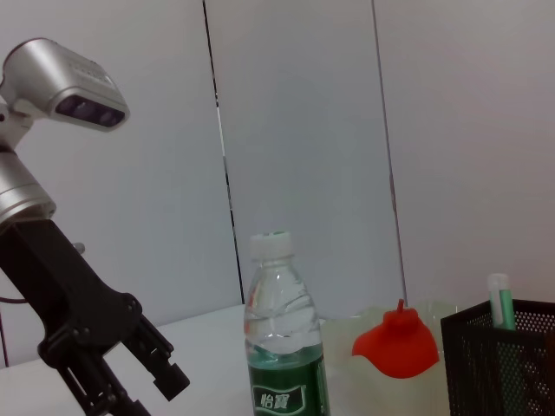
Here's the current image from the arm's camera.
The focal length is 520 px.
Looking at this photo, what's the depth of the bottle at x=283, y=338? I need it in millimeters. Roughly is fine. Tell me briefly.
About 391 millimetres.
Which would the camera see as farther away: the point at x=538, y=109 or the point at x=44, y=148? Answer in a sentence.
The point at x=44, y=148 is more distant.
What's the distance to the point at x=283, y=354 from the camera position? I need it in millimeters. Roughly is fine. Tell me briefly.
389 millimetres.
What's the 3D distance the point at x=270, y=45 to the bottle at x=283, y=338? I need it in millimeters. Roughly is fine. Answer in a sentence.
It's about 580 millimetres.
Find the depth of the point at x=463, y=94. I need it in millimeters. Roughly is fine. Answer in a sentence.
The point at x=463, y=94 sits about 584 millimetres away.
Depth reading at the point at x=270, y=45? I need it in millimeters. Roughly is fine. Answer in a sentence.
It's about 846 millimetres away.
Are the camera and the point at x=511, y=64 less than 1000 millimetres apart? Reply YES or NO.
YES
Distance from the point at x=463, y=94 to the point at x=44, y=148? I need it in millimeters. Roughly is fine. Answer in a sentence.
I'd say 615 millimetres.
